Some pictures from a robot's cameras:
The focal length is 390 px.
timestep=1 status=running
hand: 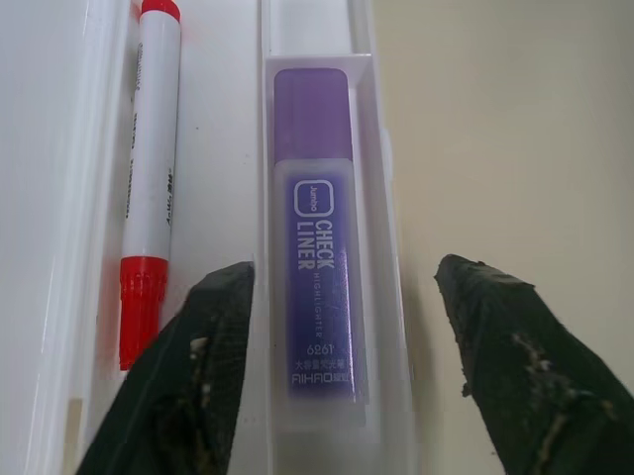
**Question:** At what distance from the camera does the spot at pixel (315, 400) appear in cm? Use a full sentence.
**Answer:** The spot at pixel (315, 400) appears at a camera distance of 10.5 cm.

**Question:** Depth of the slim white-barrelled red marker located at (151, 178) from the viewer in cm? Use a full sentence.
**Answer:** Along the camera's viewing axis, the slim white-barrelled red marker located at (151, 178) is 13.1 cm out.

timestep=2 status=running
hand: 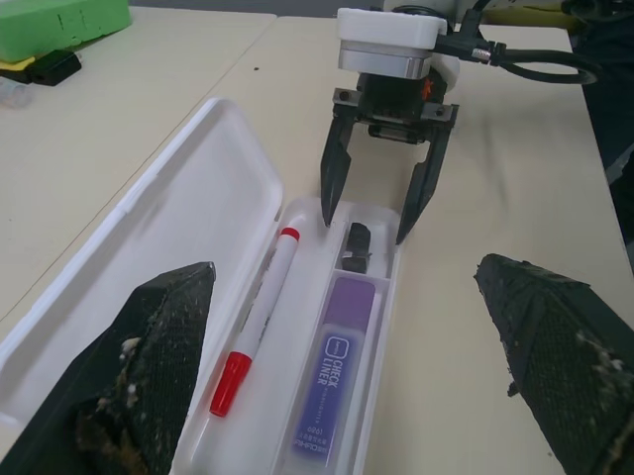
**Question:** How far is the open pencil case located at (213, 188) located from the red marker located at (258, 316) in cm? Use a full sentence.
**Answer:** distance from the open pencil case located at (213, 188) to the red marker located at (258, 316) is roughly 8.2 cm

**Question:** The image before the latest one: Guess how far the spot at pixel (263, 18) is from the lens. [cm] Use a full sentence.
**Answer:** Along the camera's viewing axis, the spot at pixel (263, 18) is 15.9 cm out.

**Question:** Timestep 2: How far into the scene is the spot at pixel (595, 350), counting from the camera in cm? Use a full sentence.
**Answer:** The spot at pixel (595, 350) appears at a camera distance of 6.1 cm.

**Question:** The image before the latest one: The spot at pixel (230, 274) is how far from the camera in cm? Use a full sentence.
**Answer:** Seen from the camera, the spot at pixel (230, 274) lies at a depth of 9.6 cm.

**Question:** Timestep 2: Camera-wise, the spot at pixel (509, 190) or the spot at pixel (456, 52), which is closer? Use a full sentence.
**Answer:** Of the spot at pixel (509, 190) and the spot at pixel (456, 52), the lower depth value goes to the spot at pixel (456, 52).

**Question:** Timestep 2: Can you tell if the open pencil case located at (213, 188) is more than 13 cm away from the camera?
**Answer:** yes

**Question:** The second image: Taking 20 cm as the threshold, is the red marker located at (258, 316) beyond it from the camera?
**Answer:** yes

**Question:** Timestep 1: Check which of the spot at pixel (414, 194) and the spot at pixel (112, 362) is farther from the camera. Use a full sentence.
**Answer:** Between the spot at pixel (112, 362) and the spot at pixel (414, 194), the one that lies farther from the camera is the spot at pixel (414, 194).

